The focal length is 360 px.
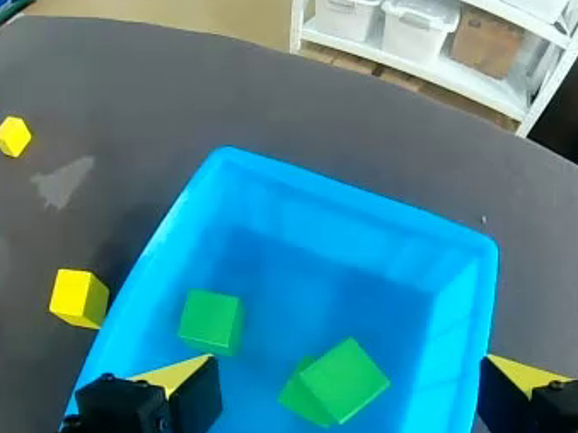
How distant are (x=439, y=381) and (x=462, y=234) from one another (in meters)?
0.079

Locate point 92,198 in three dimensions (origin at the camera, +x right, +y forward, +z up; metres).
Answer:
(-0.171, 0.278, 0.017)

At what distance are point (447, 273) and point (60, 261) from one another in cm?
28.5

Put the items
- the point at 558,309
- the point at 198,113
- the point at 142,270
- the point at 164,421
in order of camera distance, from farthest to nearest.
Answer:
the point at 198,113, the point at 558,309, the point at 142,270, the point at 164,421

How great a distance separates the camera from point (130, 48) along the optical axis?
1.332ft

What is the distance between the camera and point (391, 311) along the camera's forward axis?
21.8 centimetres

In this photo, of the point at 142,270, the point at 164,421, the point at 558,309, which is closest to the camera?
the point at 164,421

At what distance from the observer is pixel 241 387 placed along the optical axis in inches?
7.71

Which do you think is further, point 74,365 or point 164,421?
point 74,365

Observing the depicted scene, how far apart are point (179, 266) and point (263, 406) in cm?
9.4

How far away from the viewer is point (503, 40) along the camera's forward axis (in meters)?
1.130

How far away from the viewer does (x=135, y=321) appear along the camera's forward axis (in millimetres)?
166

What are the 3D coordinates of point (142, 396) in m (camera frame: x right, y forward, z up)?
(-0.035, 0.069, -0.039)

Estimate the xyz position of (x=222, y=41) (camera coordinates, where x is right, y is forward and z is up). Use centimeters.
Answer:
(-8.9, 39.7, 21.0)

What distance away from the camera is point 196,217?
0.667ft

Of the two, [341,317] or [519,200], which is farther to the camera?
[519,200]

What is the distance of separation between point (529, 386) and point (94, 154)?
1.175 ft

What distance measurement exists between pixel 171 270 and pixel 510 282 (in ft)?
0.772

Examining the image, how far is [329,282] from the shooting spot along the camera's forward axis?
0.754 ft

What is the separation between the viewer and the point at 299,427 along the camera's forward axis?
182 millimetres

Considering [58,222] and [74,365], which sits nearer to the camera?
[74,365]

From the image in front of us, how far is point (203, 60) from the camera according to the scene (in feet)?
1.237

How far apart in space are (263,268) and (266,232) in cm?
2.5
